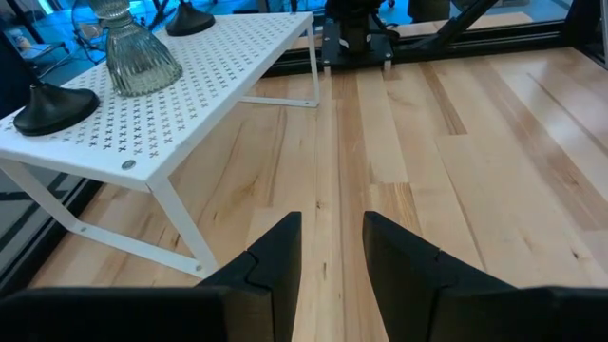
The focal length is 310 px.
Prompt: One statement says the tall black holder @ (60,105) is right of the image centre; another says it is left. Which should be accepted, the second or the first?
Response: The second.

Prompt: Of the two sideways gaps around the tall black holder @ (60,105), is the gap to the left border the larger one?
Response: No.

